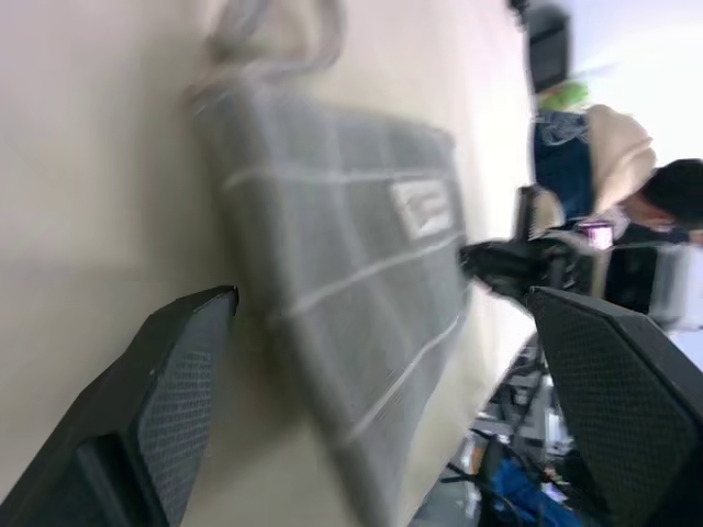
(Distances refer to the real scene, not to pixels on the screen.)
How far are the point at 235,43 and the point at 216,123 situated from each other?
0.036 meters

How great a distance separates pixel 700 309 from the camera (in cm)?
24.5

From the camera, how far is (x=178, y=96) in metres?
0.108

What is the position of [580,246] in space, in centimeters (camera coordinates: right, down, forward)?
(15.1, -1.2, 28.2)

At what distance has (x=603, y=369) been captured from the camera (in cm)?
7.5

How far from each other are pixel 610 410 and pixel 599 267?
0.234 metres

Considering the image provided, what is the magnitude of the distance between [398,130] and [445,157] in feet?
0.257

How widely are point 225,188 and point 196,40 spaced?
0.044 m

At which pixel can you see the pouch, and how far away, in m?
[363, 273], 0.143 m

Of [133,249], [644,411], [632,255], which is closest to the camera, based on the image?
[644,411]

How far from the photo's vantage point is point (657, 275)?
24.8cm

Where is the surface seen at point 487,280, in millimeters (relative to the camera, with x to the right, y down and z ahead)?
(87, 10, 276)

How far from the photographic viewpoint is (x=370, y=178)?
168 mm

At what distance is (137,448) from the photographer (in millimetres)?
58

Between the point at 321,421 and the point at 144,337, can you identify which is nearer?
the point at 144,337

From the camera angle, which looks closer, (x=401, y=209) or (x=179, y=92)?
(x=179, y=92)

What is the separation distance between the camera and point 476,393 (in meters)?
0.350

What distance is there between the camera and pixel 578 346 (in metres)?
0.084
